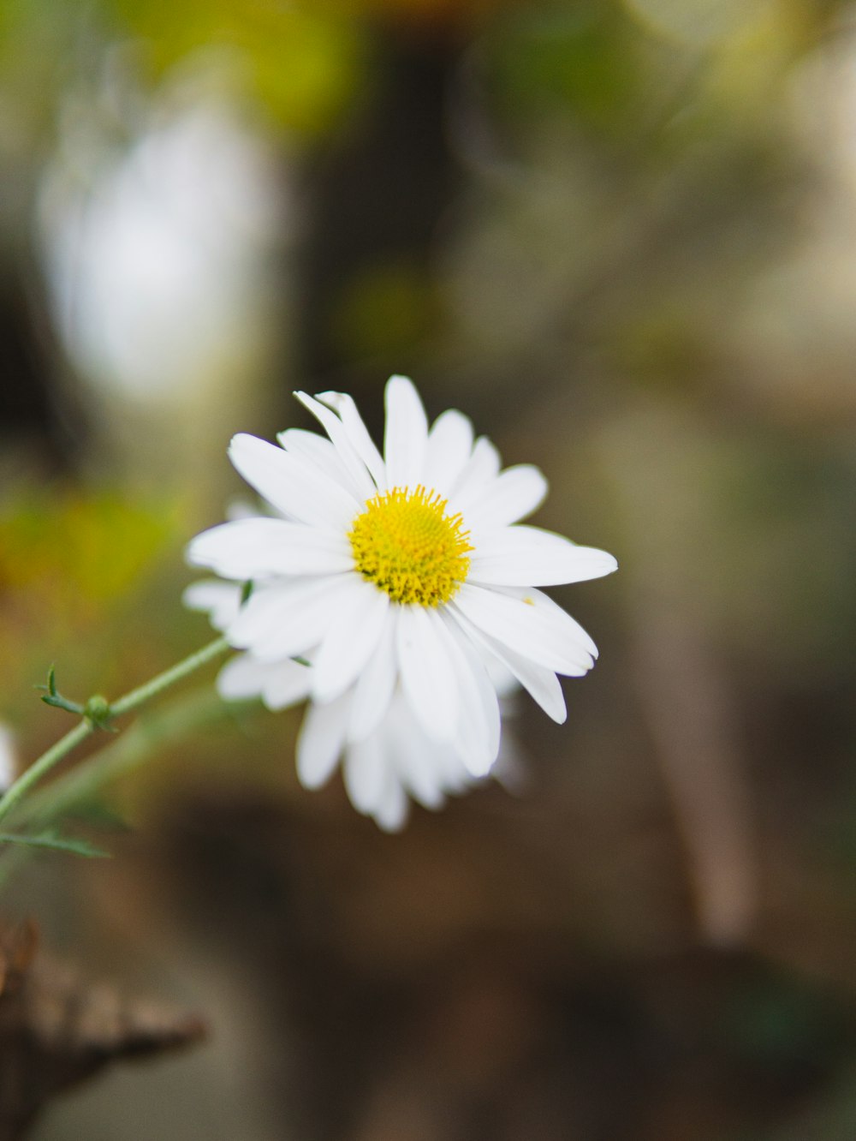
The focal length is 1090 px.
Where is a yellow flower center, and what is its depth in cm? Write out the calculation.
Position in the image: (412, 546)
Edge pixels: (366, 505), (457, 588)
Size in the image = sqrt((457 - 366)^2 + (588 - 505)^2) = 123 px
Real size: about 1.4 cm
Depth = focal length * real size / size in the image = 1090 * 1.4 / 123 = 12.4 cm
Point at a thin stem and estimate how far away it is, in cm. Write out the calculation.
Position in the image: (167, 679)
Edge pixels: (0, 803), (226, 640)
Size in the image = sqrt((226 - 0)^2 + (803 - 640)^2) = 279 px
Real size: about 2.8 cm
Depth = focal length * real size / size in the image = 1090 * 2.8 / 279 = 10.9 cm
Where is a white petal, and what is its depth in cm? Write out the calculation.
Position in the image: (473, 703)
Edge pixels: (450, 615), (485, 773)
Size in the image = sqrt((485 - 450)^2 + (773 - 615)^2) = 162 px
Real size: about 1.8 cm
Depth = focal length * real size / size in the image = 1090 * 1.8 / 162 = 12.1 cm
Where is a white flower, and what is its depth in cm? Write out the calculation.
Position in the image: (394, 595)
Edge pixels: (322, 394), (461, 784)
Size in the image = sqrt((461 - 322)^2 + (784 - 394)^2) = 414 px
Real size: about 4.8 cm
Depth = focal length * real size / size in the image = 1090 * 4.8 / 414 = 12.6 cm
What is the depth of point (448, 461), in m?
0.137
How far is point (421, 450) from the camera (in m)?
0.135
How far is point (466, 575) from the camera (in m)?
0.133
